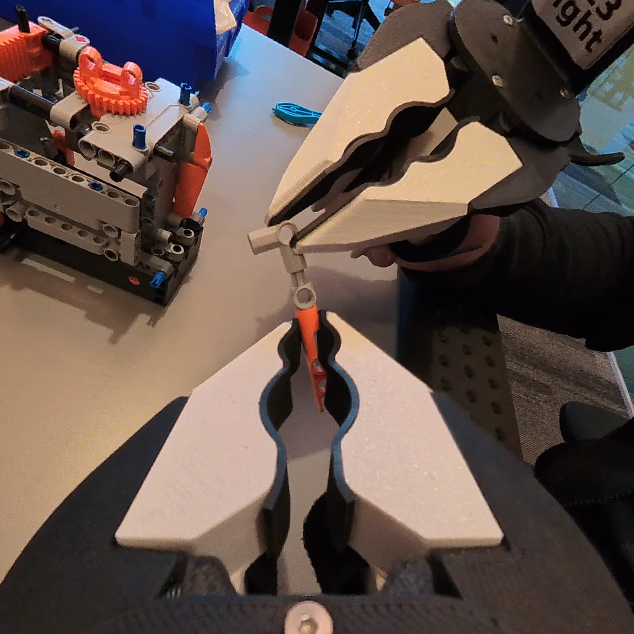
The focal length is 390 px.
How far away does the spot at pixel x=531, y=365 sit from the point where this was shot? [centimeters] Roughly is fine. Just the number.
161
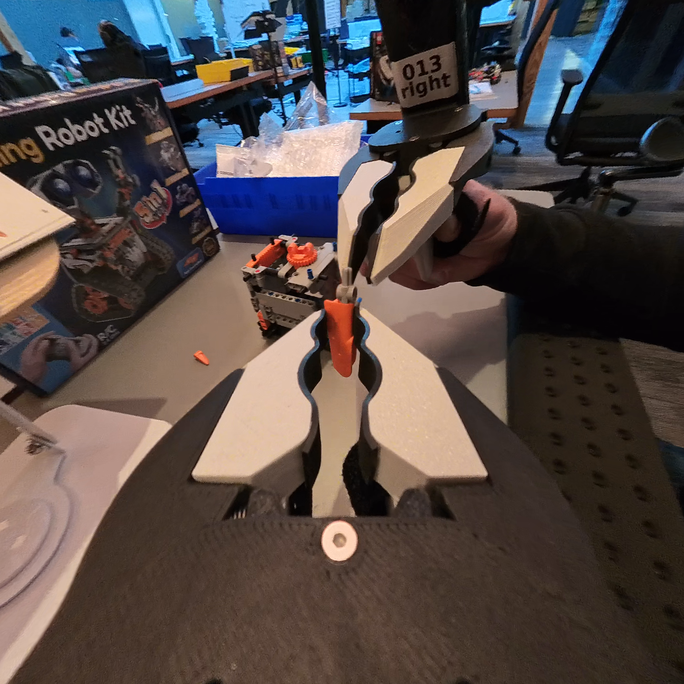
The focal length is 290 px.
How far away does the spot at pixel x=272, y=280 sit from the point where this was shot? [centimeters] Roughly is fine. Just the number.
29
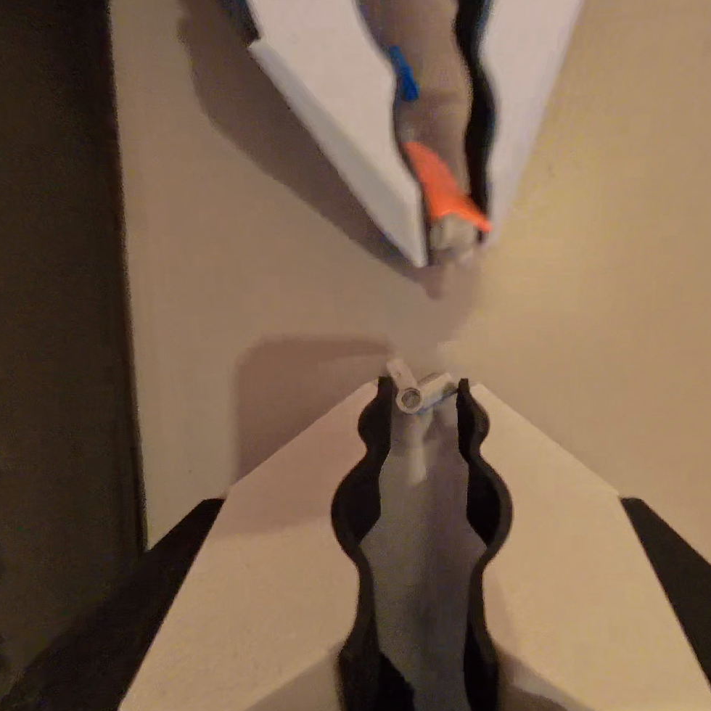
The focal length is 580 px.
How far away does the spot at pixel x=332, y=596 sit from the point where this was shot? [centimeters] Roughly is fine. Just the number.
7
